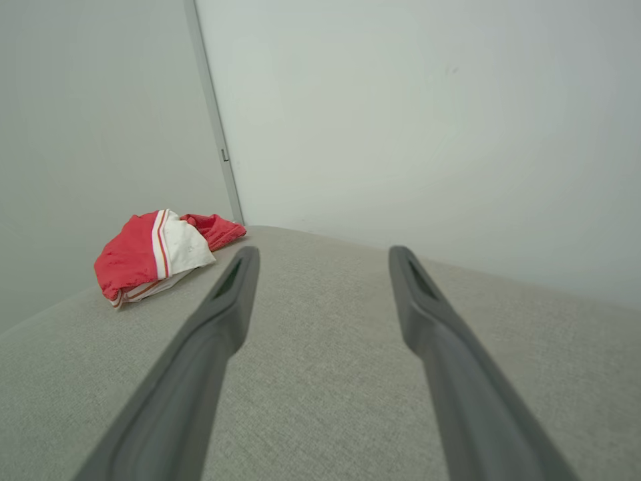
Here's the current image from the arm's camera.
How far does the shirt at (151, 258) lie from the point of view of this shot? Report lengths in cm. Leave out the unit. 43.9
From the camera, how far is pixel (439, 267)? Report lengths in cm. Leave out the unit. 46.5
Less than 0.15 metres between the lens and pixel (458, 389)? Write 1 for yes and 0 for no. 1
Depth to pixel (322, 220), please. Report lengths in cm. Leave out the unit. 83.6
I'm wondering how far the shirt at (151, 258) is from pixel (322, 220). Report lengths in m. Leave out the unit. 0.466
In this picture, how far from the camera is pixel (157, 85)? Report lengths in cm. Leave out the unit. 79.7
